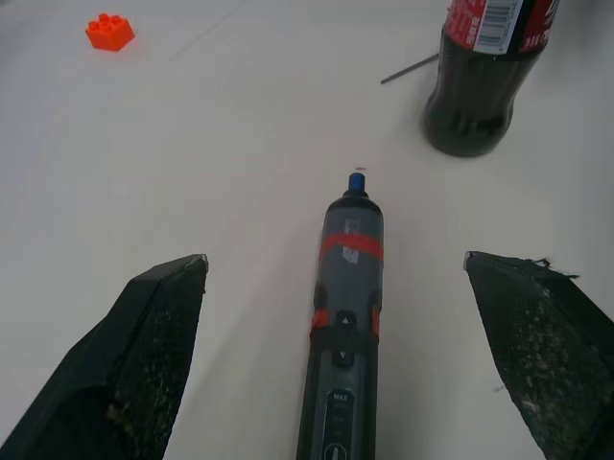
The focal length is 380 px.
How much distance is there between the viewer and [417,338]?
0.191 meters

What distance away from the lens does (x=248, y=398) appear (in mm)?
181

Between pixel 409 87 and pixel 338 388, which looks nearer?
pixel 338 388

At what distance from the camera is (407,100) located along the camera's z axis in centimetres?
29.7

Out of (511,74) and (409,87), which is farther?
(409,87)

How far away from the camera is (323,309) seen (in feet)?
0.568

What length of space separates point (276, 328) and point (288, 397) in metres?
0.035

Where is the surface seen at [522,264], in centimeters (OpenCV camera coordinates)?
(4.8, 0.7, 8.4)

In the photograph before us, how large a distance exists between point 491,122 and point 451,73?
4.2cm

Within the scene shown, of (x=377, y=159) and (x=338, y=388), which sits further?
(x=377, y=159)

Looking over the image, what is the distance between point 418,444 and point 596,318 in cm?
12.7

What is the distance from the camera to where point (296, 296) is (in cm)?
21.0

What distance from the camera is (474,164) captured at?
0.255m

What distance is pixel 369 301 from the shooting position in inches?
6.84

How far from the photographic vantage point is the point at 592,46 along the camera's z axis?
1.028ft

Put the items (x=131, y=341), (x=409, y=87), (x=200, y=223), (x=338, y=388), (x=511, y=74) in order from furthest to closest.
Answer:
(x=409, y=87)
(x=200, y=223)
(x=511, y=74)
(x=338, y=388)
(x=131, y=341)

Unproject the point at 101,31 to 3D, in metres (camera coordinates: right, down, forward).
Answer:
(-0.204, -0.201, 0.371)

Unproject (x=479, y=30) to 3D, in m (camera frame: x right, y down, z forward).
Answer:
(0.086, -0.101, 0.186)

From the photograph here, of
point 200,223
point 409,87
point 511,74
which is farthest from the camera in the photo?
point 409,87

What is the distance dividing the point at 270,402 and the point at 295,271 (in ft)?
0.234

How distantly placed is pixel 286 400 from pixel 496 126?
7.99 inches

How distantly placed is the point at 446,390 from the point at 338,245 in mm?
85

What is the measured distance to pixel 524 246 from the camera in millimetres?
215
